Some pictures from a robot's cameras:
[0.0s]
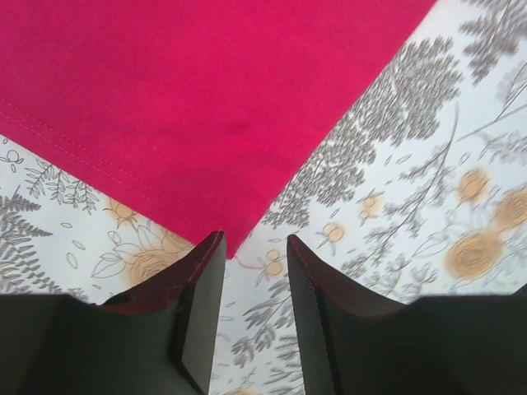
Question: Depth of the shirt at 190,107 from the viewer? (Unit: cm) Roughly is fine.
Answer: 18cm

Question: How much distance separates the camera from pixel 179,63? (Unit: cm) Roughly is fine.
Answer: 17cm

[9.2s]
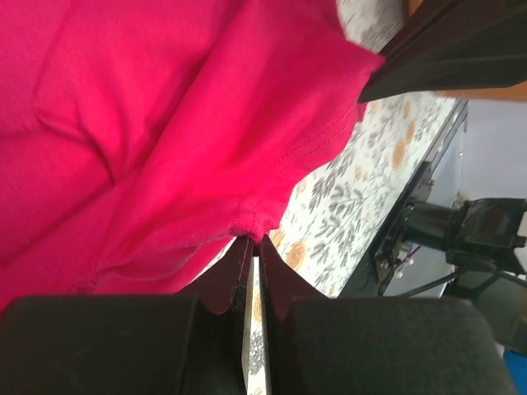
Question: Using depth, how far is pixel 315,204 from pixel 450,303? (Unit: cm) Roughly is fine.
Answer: 26cm

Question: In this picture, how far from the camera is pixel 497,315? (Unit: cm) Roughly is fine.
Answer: 204cm

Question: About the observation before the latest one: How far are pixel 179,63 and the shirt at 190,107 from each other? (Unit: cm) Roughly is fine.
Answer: 2cm

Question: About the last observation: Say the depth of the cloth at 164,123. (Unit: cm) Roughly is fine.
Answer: 15cm

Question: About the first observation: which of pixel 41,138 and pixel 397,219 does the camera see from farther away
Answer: pixel 397,219

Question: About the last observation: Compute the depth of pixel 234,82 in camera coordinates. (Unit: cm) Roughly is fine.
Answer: 16cm

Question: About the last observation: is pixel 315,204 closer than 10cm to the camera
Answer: no

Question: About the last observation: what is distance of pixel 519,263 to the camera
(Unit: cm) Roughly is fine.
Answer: 35cm

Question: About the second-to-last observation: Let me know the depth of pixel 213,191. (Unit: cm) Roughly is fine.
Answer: 20cm

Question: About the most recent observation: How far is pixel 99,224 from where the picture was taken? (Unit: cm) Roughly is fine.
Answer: 13cm

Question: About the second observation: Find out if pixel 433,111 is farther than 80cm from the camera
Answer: no

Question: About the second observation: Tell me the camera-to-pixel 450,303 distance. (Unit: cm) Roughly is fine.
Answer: 3cm

